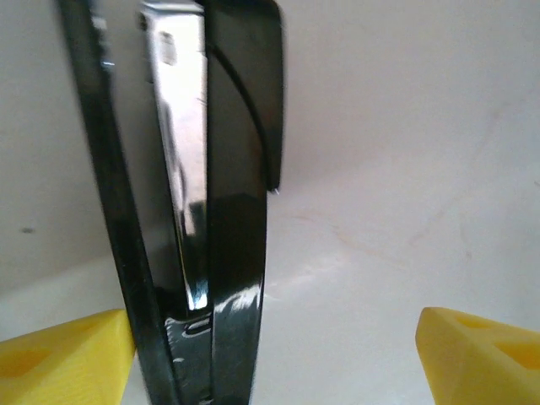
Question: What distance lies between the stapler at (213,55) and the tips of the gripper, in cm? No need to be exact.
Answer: 8 centimetres

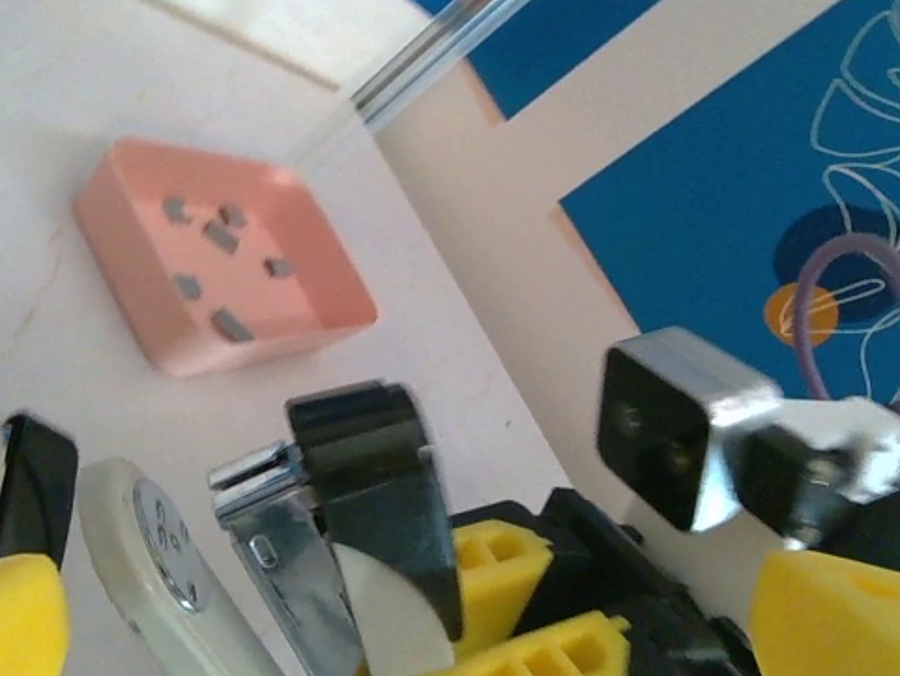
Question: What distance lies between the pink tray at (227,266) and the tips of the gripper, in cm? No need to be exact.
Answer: 40 centimetres

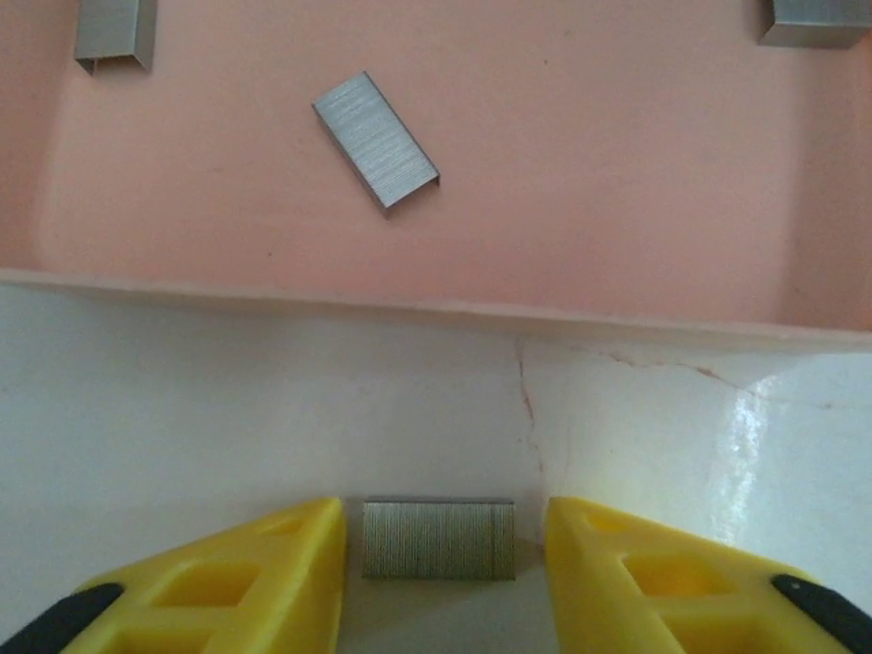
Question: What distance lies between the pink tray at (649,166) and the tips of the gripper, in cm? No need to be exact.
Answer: 8 centimetres

